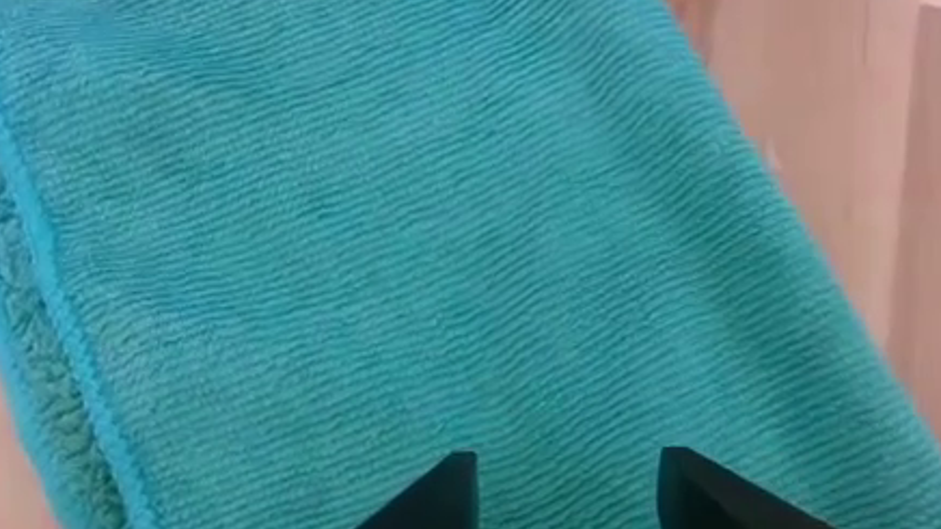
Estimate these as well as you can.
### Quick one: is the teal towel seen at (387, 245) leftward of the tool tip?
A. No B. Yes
B. Yes

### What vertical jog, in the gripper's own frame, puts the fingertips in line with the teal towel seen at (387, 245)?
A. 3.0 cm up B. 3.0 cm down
A. 3.0 cm up

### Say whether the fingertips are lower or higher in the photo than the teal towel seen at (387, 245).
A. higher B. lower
B. lower

